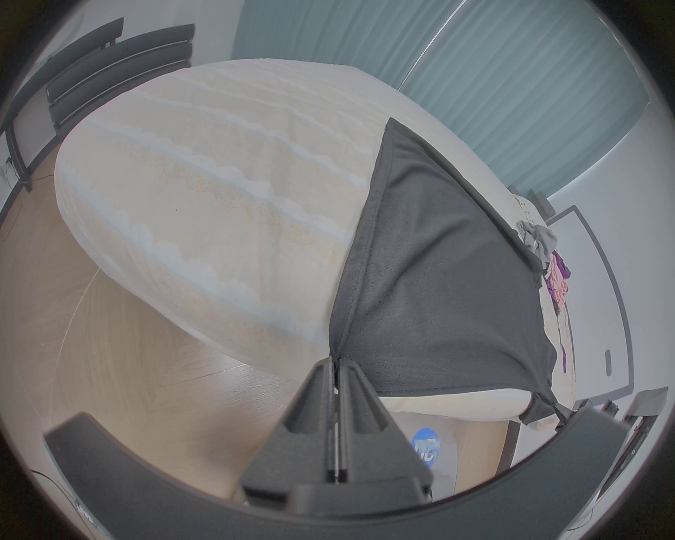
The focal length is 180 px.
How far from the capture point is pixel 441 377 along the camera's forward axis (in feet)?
0.427

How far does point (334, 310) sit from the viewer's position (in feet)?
0.383

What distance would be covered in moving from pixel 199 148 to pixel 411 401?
299mm

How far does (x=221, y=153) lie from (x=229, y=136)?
3.0 centimetres

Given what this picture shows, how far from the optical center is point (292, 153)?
0.161 meters

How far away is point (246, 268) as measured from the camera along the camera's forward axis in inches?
4.25

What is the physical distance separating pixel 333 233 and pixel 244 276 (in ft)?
0.240

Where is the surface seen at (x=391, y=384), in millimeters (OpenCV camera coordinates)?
(39, 82, 116)

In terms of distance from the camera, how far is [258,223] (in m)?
0.121

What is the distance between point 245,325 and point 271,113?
0.247 m

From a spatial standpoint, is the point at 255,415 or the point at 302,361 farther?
the point at 255,415

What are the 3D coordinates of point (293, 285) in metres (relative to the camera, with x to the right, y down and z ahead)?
(-0.028, 0.010, 0.116)

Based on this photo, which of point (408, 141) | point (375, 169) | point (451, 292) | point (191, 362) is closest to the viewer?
point (451, 292)

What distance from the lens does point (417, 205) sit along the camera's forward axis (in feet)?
0.645

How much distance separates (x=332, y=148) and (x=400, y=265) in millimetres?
158

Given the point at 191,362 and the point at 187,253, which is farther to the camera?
the point at 191,362

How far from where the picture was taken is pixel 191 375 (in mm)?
351

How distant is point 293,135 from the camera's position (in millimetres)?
174

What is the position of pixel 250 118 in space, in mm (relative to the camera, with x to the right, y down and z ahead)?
(-100, -174, 160)

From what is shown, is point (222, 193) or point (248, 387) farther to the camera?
point (248, 387)

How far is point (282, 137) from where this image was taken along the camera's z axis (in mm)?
166

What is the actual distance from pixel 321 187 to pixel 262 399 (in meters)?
0.527

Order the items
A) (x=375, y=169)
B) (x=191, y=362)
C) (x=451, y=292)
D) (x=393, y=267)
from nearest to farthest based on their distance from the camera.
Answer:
(x=393, y=267) < (x=451, y=292) < (x=375, y=169) < (x=191, y=362)
